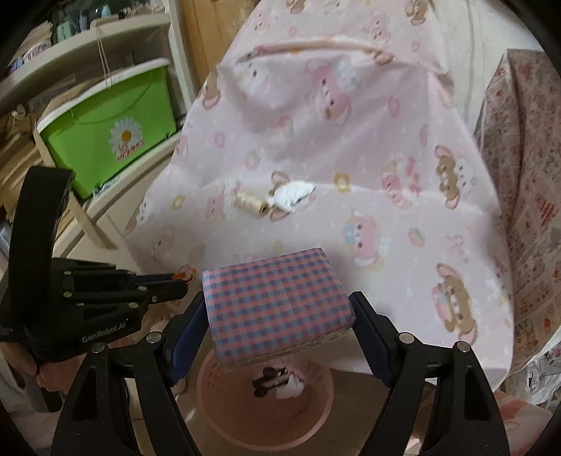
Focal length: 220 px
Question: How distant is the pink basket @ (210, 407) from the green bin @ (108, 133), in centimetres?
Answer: ~67 cm.

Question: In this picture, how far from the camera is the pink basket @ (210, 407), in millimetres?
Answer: ~286 mm.

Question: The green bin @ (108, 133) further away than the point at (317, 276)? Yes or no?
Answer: Yes.

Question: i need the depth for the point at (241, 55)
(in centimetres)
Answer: ~21 cm.

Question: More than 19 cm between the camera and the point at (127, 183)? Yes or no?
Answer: Yes.

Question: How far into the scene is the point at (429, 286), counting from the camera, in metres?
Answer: ~0.18 m.

